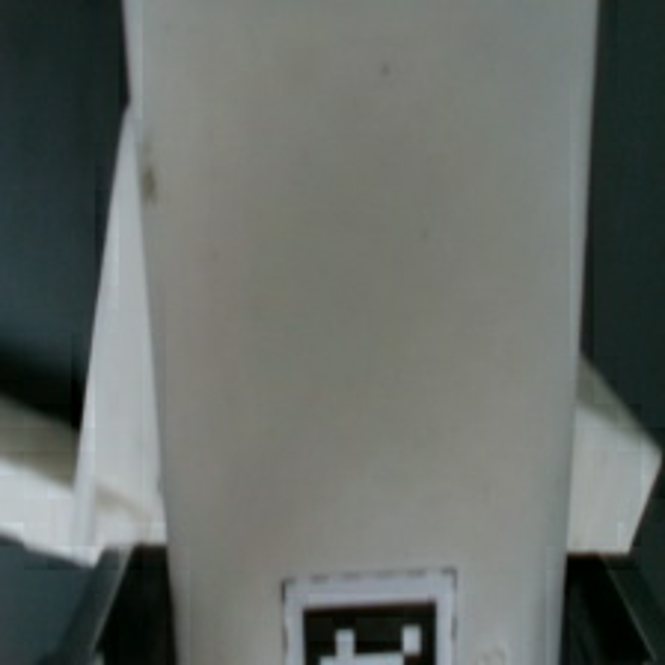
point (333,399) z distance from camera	0.070 meters
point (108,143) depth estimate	0.225 meters
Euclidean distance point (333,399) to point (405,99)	0.026 meters
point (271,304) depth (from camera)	0.068 meters
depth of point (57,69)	0.220 meters
